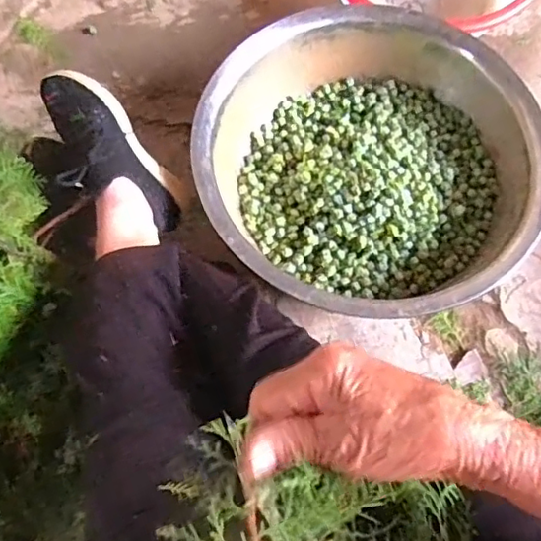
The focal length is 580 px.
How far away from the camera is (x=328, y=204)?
79.1cm

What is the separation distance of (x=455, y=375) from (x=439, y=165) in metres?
0.293

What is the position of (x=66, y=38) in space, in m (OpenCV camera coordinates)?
(-0.330, -0.375, 0.935)

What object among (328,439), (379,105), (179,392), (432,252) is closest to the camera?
(328,439)

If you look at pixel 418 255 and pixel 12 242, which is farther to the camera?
pixel 418 255

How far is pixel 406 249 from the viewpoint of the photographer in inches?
30.36

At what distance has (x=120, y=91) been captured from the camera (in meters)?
0.928

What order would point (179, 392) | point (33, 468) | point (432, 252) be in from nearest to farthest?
1. point (179, 392)
2. point (33, 468)
3. point (432, 252)

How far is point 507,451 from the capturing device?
0.268 m

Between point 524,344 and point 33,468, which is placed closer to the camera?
point 33,468

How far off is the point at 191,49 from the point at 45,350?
550 millimetres

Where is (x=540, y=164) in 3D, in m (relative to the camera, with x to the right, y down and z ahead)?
(0.352, -0.139, 0.743)

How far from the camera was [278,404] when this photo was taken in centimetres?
29.5

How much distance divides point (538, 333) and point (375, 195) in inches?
11.57

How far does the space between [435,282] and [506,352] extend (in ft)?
0.461

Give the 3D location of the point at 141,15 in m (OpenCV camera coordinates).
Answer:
(-0.215, -0.425, 0.958)

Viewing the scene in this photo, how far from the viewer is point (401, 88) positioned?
0.870m

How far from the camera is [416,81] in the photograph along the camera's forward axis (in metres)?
0.897

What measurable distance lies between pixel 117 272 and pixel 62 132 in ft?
0.733

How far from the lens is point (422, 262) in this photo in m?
0.767

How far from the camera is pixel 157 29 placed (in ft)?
3.121

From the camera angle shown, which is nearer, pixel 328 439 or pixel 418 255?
pixel 328 439

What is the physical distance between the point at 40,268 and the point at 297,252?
324mm
